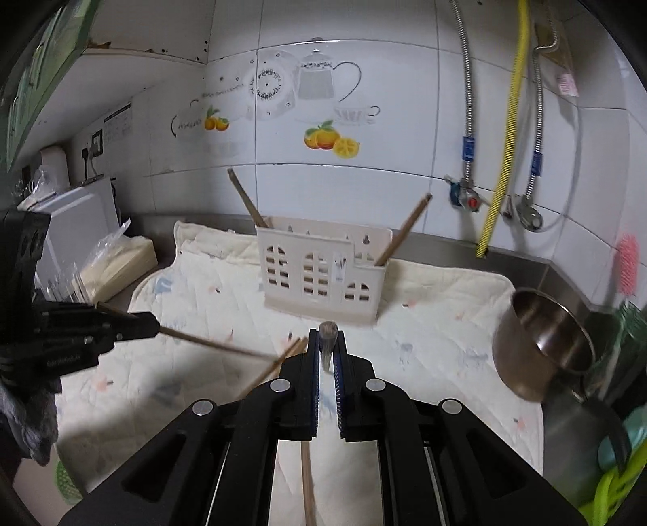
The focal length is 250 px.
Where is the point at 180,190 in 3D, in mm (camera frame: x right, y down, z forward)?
(-345, -206, 510)

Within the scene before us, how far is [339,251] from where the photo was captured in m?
0.33

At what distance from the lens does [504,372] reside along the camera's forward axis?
26.6 centimetres

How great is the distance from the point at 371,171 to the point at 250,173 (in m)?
0.24

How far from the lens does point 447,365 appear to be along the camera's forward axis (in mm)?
308

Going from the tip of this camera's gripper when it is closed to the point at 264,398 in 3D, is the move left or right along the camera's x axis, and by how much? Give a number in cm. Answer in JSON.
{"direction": "left", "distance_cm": 2.0}

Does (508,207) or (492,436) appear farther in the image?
(508,207)

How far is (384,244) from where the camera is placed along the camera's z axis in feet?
1.20

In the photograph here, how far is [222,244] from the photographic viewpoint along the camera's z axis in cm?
48.8

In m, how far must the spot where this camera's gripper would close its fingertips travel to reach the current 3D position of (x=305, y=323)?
0.26

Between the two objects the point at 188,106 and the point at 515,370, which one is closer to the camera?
the point at 515,370

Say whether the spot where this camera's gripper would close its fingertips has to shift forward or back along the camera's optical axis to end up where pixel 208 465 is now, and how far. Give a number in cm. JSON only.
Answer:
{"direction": "back", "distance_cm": 8.0}

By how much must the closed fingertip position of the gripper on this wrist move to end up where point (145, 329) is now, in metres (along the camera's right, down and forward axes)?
(-0.143, 0.007, 0.030)

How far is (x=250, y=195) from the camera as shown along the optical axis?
1.578 ft

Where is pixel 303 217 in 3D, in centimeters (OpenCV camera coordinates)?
(-3.7, -11.4, 48.1)

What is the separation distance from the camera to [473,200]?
0.32 m

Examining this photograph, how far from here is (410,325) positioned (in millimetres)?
388

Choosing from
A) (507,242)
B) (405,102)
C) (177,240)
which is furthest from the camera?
(177,240)

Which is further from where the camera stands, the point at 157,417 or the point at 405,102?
the point at 405,102

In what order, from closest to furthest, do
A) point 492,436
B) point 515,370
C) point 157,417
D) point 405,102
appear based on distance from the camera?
point 492,436 < point 157,417 < point 515,370 < point 405,102

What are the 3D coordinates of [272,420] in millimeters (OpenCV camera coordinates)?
(-15, 42, 63)

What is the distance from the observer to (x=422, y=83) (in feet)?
0.99

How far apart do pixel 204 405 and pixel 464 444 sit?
0.255ft

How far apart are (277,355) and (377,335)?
15.4 centimetres

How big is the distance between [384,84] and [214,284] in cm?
49.0

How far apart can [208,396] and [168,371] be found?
0.258 ft

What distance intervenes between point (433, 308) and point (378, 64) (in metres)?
0.45
